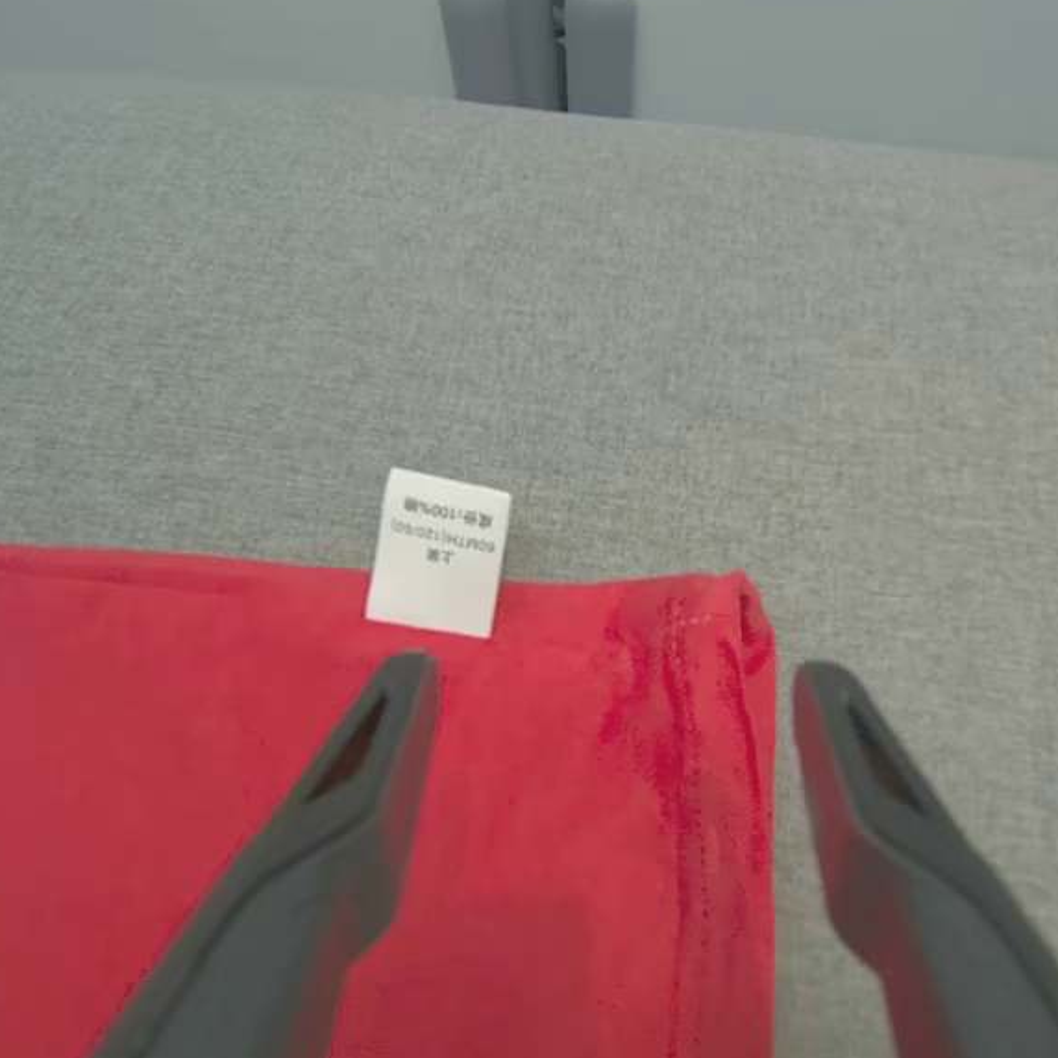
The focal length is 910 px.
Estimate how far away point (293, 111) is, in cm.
27.3
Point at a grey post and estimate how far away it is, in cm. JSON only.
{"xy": [537, 41], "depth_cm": 51.2}
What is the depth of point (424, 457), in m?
0.21
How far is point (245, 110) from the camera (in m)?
0.28
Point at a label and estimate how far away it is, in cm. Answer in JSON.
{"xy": [441, 550], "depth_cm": 18.4}
